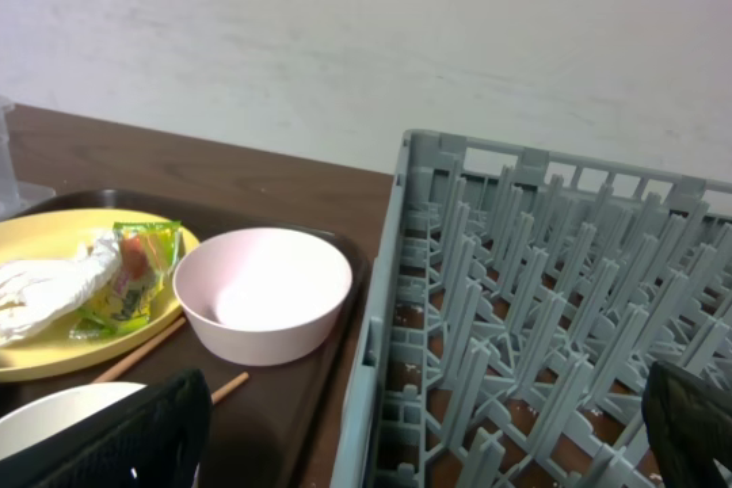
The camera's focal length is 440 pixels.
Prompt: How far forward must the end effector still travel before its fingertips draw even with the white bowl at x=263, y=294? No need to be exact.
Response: About 0.23 meters.

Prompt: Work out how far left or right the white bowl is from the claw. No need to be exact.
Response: 0.12 meters left.

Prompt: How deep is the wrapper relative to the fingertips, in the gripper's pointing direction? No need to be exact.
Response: About 0.22 meters.

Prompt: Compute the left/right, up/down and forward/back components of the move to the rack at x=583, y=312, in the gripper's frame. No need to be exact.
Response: 0.13 meters right / 0.12 meters down / 0.22 meters forward.

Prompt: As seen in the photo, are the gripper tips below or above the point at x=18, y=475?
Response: Above.

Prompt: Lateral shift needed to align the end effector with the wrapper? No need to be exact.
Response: 0.22 meters left.

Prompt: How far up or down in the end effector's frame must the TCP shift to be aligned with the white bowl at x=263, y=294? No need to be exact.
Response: 0.11 meters down.

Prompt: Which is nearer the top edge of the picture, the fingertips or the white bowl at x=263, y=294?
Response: The white bowl at x=263, y=294.

